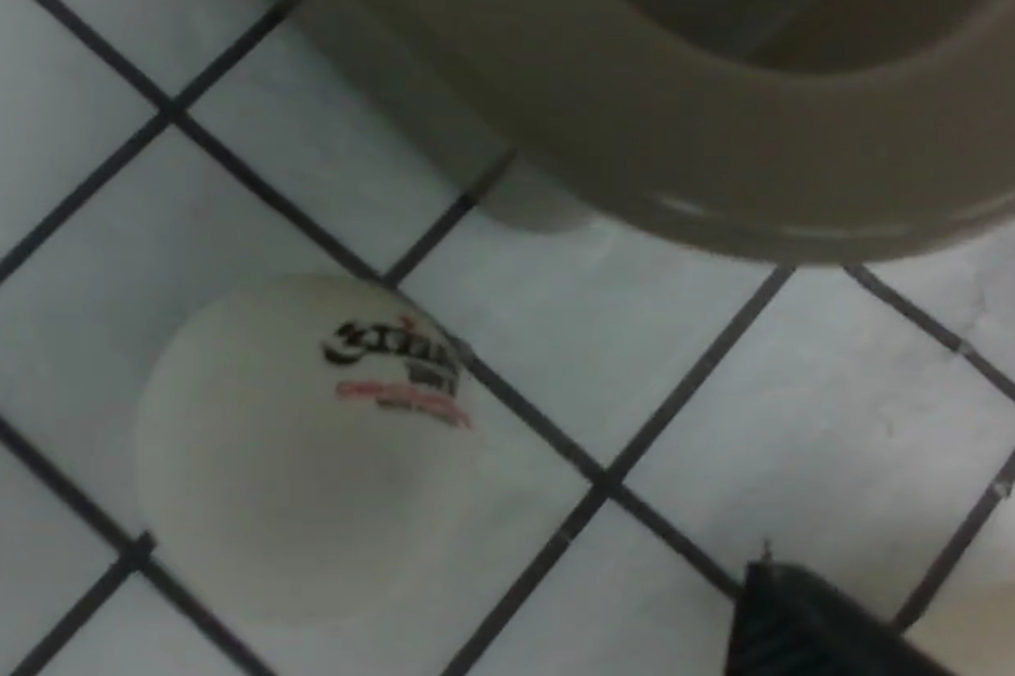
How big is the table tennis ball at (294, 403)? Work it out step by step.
True size ≈ 3.9 cm
Endpoints: (269, 281), (339, 613)
Size in pixels = √((339 - 269)² + (613 - 281)²) = 339 px
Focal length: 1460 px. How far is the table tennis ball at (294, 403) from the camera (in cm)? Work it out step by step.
Depth = focal length × true size / size in pixels = 1460 × 3.9 / 339 = 16.8 cm
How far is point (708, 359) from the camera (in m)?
0.208
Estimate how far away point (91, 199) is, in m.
0.209
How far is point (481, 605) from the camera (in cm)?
19.3
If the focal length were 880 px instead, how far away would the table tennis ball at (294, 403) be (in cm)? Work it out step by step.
Depth = focal length × true size / size in pixels = 880 × 3.9 / 339 = 10.1 cm
